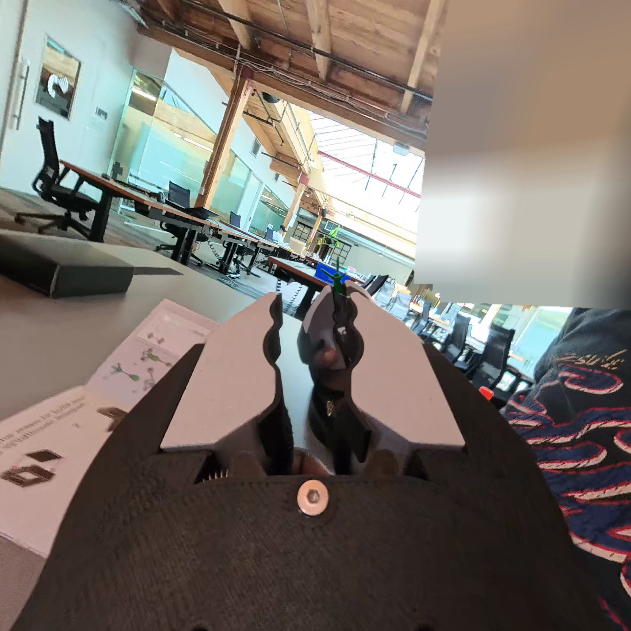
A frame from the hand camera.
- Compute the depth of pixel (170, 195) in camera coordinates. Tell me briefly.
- 370cm, roughly.
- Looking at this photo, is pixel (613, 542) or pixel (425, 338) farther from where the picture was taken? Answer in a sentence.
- Pixel (425, 338) is more distant.
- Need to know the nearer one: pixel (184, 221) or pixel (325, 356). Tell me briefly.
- Pixel (325, 356), I think.
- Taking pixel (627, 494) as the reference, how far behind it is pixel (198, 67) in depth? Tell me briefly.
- Just about 455cm.
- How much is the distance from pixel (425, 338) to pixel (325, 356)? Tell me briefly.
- Close to 460cm.
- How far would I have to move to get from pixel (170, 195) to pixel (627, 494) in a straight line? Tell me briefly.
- Around 454cm, point to point.
